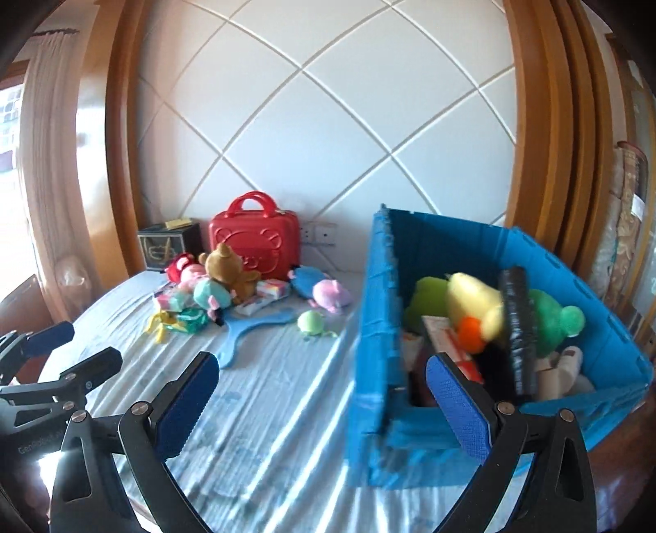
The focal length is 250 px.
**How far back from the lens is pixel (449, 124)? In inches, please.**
24.6 inches

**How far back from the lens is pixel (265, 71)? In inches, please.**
24.3 inches

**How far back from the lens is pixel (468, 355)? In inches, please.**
9.4 inches

